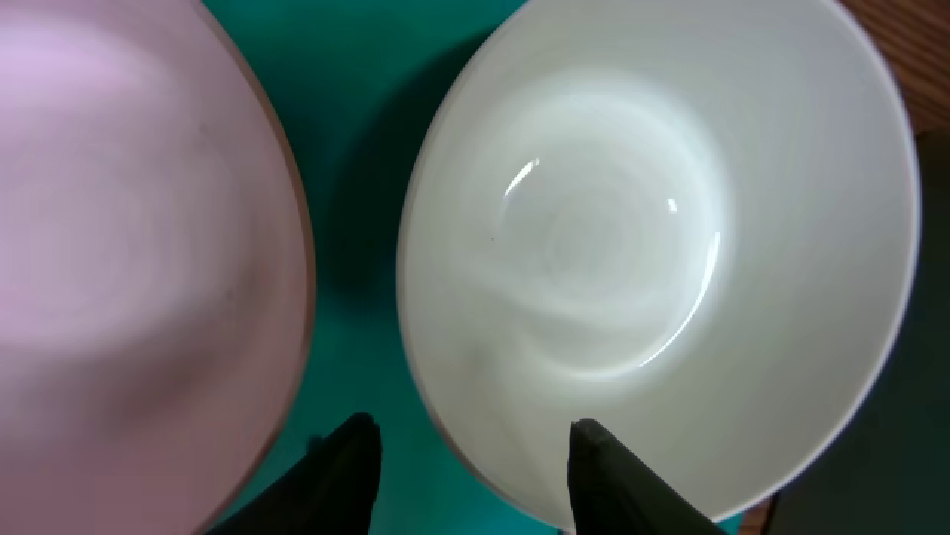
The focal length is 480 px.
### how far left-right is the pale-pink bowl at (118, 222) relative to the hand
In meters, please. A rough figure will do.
left by 0.08

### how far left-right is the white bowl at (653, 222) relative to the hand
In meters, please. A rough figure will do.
right by 0.05

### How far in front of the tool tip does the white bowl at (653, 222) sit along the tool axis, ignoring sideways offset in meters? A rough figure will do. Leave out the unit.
0.06

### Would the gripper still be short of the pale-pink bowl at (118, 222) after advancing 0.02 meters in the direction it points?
Yes

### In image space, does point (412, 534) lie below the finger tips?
Yes

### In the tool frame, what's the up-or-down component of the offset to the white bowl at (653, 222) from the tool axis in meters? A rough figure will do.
up by 0.02

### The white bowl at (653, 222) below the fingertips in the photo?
No

